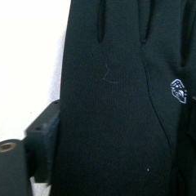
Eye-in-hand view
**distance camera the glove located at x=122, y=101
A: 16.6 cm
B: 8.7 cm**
B

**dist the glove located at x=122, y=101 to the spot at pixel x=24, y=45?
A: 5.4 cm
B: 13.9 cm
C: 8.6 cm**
C

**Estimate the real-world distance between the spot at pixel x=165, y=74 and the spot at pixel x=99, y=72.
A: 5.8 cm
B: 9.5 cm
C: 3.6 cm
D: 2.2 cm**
C

